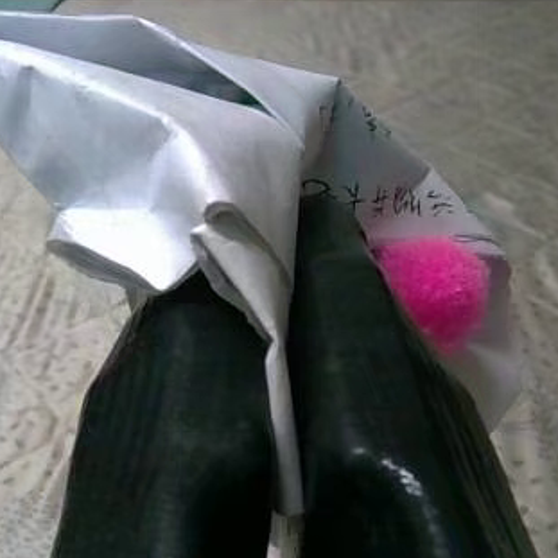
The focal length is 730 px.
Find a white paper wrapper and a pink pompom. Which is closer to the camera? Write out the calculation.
White paper wrapper: pixel (173, 149), depth ≈ 7.3 cm
Pink pompom: pixel (435, 275), depth ≈ 10.2 cm
Compare the depths: 7.3 < 10.2
Closer: white paper wrapper
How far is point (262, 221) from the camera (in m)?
0.07
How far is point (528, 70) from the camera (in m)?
1.00
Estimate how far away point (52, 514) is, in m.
0.47
